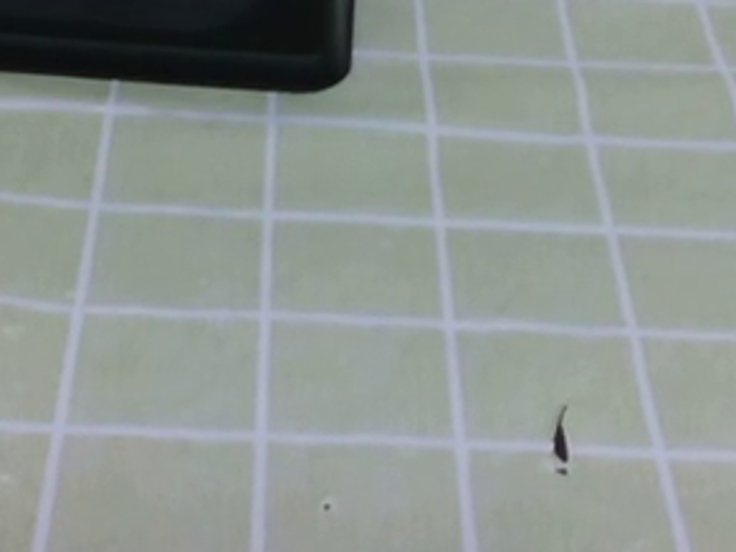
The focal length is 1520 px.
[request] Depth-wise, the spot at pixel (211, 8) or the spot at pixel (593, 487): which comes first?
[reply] spot at pixel (593, 487)
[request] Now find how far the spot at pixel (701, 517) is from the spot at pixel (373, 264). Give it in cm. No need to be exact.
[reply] 10
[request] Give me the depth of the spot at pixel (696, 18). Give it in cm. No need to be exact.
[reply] 48
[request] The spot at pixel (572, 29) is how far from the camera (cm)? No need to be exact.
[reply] 47
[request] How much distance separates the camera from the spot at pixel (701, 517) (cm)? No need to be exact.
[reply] 35
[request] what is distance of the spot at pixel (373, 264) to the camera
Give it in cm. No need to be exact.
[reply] 39
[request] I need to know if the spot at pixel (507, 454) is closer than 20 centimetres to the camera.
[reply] no
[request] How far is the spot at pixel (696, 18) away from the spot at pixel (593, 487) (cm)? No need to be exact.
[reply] 20
